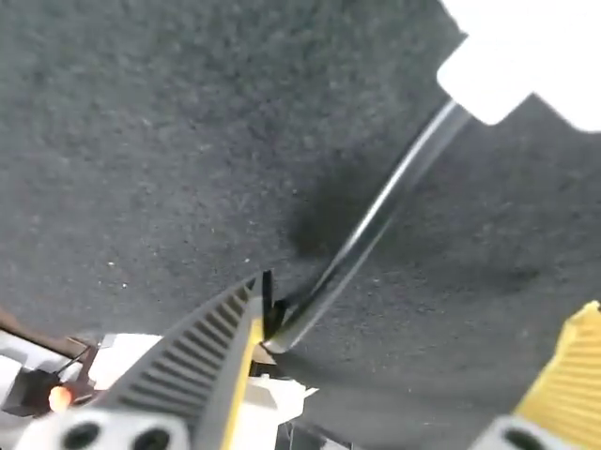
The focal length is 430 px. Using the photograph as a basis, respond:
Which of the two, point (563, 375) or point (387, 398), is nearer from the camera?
point (563, 375)

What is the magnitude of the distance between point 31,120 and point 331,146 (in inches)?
2.89

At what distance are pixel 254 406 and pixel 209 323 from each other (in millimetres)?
89

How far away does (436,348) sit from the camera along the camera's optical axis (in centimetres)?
16.9

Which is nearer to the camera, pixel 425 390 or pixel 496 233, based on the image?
pixel 496 233

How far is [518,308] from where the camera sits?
0.140 meters

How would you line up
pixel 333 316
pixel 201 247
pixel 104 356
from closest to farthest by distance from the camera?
1. pixel 201 247
2. pixel 333 316
3. pixel 104 356

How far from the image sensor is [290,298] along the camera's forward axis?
15.3 cm

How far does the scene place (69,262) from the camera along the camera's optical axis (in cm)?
15.4

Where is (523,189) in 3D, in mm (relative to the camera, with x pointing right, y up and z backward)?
(55, 7, -100)

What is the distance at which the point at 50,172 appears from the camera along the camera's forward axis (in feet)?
0.388

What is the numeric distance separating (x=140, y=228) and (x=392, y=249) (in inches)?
3.03

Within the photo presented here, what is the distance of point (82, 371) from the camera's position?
0.221 meters

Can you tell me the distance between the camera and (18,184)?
124mm

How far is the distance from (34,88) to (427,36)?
0.280ft

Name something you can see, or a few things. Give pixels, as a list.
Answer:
- black cable [376,220]

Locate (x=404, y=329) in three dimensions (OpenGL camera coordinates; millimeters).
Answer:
(43, -41, -162)

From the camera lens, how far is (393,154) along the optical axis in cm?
9.7
